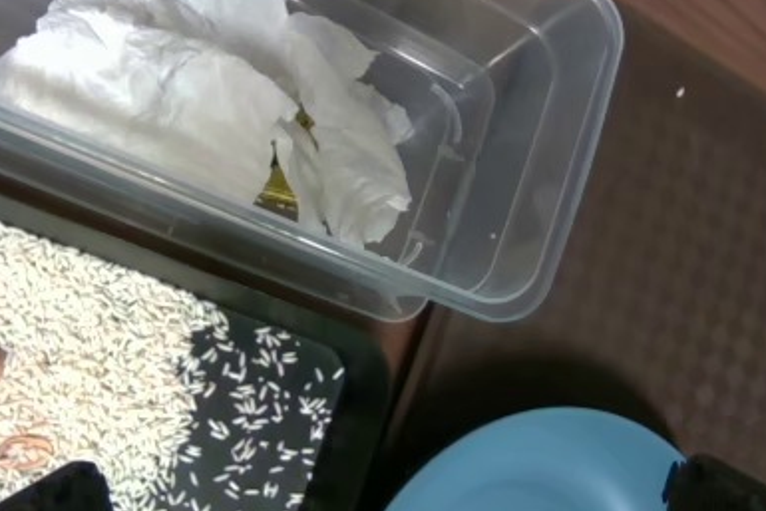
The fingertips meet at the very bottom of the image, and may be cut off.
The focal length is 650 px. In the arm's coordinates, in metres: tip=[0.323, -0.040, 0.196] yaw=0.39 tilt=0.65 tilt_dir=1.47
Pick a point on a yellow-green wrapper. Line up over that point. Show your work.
Yellow-green wrapper: at (281, 185)
Spot straight below the gripper: (231, 387)
Offset right in the picture ≈ 0.011 m
Offset up in the picture ≈ 0.080 m
Picture right, in the arm's axes = (cos(yaw), sin(yaw)) = (cos(0.39), sin(0.39)) = (0.925, 0.380)
Picture up, in the arm's axes = (-sin(yaw), cos(yaw)) = (-0.380, 0.925)
Move = offset right × picture right + offset up × picture up = 0.011 × (0.925, 0.380) + 0.080 × (-0.380, 0.925) = (-0.020, 0.078) m
Target = tip + move = (0.323, -0.040) + (-0.020, 0.078) = (0.303, 0.038) m
Distance to move = √((-0.020)² + 0.078²) = 0.081 m
Lined up to begin with (within 0.02 m)? 0.081 ≥ 0.02, so no
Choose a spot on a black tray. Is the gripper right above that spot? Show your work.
Black tray: at (321, 484)
Spot straight below the gripper: (231, 387)
Offset right in the picture ≈ 0.041 m
Offset up in the picture ≈ -0.045 m
Picture right, in the arm's axes = (cos(yaw), sin(yaw)) = (cos(0.39), sin(0.39)) = (0.925, 0.380)
Picture up, in the arm's axes = (-sin(yaw), cos(yaw)) = (-0.380, 0.925)
Move = offset right × picture right + offset up × picture up = 0.041 × (0.925, 0.380) + (-0.045) × (-0.380, 0.925) = (0.055, -0.026) m
Target = tip + move = (0.323, -0.040) + (0.055, -0.026) = (0.378, -0.066) m
Distance to move = √(0.055² + (-0.026)²) = 0.061 m
Lined up (within 0.02 m)? 0.061 ≥ 0.02, so no
